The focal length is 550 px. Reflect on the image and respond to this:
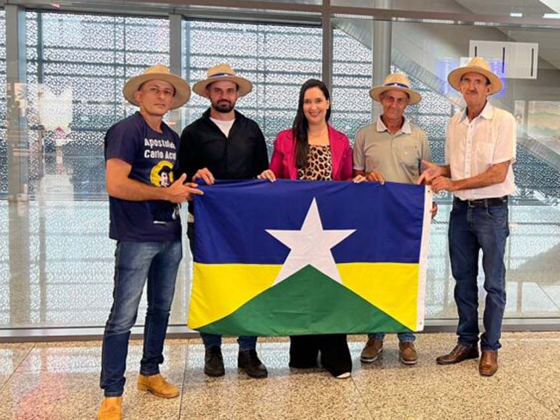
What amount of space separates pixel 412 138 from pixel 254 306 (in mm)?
1289

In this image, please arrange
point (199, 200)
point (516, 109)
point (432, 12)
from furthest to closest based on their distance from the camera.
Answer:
point (516, 109) > point (432, 12) > point (199, 200)

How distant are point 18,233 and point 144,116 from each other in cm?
387

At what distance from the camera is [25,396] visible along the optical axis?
2734 millimetres

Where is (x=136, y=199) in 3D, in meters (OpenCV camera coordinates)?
(-0.62, -0.05, 2.37)

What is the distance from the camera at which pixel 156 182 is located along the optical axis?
2476mm

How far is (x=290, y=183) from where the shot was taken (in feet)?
9.37

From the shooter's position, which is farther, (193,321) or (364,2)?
(364,2)

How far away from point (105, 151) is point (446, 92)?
2757mm

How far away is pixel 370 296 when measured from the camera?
2.98m

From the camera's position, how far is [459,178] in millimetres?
3095

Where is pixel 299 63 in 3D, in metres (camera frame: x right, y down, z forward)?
(0.16, -1.19, 4.46)

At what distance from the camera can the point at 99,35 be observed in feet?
14.5

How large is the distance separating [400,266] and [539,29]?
7.50 ft

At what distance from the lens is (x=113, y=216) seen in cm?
243

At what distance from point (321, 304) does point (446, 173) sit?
1.08 metres

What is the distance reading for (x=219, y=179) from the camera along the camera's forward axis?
2.87 m

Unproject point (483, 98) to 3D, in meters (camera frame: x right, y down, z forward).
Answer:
(1.13, -0.62, 3.03)

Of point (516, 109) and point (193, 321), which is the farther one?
point (516, 109)

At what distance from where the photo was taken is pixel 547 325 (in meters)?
3.83

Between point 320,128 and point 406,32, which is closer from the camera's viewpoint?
point 320,128

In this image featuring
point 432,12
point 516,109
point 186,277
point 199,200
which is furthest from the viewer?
point 186,277

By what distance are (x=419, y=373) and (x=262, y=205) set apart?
4.29ft
